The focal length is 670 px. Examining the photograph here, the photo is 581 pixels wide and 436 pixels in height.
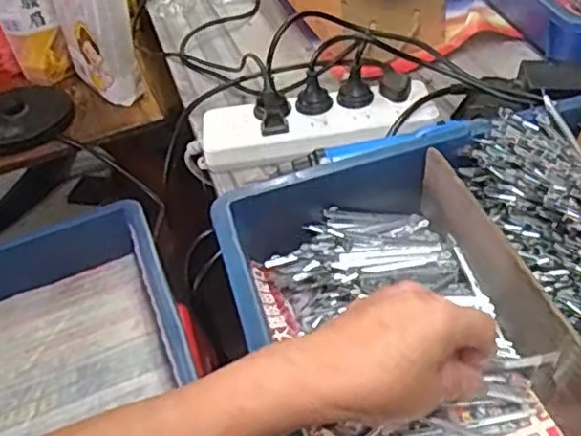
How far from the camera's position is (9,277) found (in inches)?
30.20

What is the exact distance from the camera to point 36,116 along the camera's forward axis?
36.32 inches

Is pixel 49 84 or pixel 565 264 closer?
pixel 565 264

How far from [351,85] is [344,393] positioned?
38.4cm

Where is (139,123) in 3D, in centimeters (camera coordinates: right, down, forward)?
(-20.0, -12.6, 91.7)

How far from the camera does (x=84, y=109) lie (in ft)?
3.05

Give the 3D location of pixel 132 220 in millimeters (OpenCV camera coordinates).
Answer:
(-179, 2, 788)

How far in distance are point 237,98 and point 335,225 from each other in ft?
0.89

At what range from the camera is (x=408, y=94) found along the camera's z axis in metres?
0.65

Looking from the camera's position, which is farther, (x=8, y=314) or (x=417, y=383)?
(x=8, y=314)

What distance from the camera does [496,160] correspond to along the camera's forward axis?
493 millimetres

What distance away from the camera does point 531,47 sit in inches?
29.17

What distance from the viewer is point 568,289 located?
1.370 feet

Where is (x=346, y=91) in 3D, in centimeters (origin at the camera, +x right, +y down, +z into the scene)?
(5.4, -12.2, 63.9)

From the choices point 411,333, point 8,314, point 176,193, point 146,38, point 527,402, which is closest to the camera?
point 411,333

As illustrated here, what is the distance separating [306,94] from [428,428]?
1.136 feet

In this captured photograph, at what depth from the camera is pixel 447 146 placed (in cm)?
52.0

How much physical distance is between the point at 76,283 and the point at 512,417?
53.7 centimetres

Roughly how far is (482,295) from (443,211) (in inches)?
2.81

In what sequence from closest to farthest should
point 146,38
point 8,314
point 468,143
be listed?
point 468,143, point 8,314, point 146,38

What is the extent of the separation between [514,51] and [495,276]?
15.55 inches

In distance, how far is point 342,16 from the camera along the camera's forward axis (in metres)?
0.71

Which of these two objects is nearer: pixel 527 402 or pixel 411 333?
pixel 411 333
